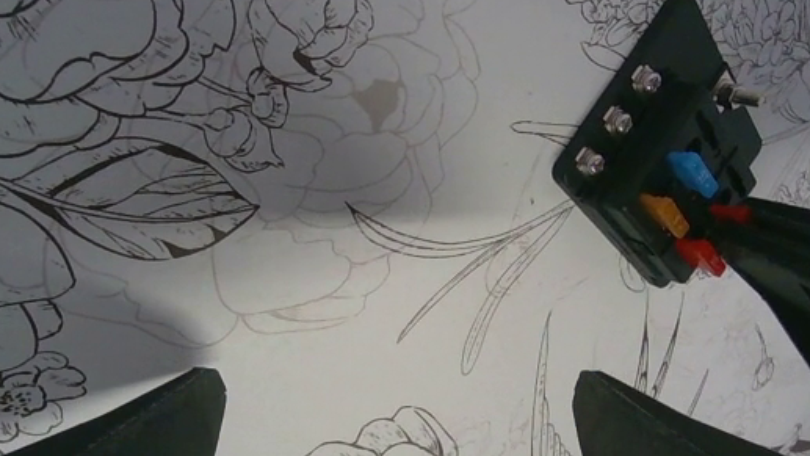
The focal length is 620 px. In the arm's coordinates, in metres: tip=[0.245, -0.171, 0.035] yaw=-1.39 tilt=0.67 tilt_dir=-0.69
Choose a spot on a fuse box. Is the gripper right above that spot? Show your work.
Fuse box: pixel (638, 133)
Spot straight below the gripper: (322, 328)
Offset right in the image: about 0.106 m
Offset up in the image: about 0.046 m
Image right, in the arm's axes = (cos(yaw), sin(yaw)) = (cos(-1.39), sin(-1.39)) = (0.180, -0.984)
Image up, in the arm's axes = (-sin(yaw), cos(yaw)) = (0.984, 0.180)
Move = offset right * image right + offset up * image up = 0.106 * (0.180, -0.984) + 0.046 * (0.984, 0.180) = (0.064, -0.096) m
New position = tip + move = (0.245, -0.171) + (0.064, -0.096) = (0.309, -0.267) m
Length of the move = sqrt(0.064^2 + (-0.096)^2) = 0.115 m
Lined up (within 0.02 m)? 0.115 >= 0.02, so no
